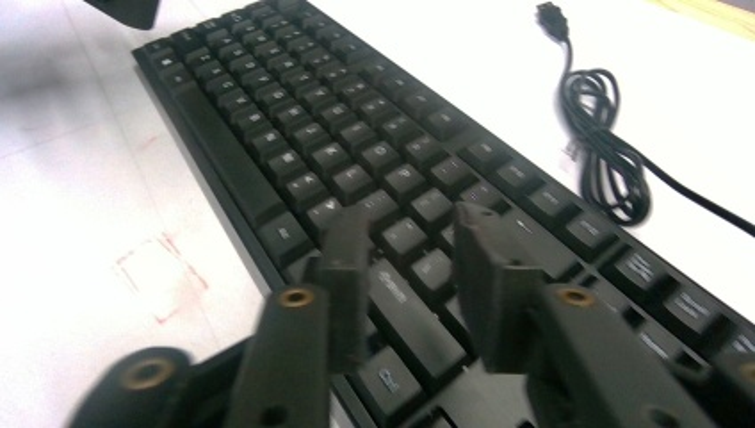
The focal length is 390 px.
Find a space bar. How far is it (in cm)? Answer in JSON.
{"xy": [259, 200], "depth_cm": 17.2}
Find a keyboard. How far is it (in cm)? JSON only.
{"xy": [317, 134], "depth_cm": 19.4}
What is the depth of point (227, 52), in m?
0.246
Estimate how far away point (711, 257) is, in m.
0.170
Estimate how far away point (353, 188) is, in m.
0.170
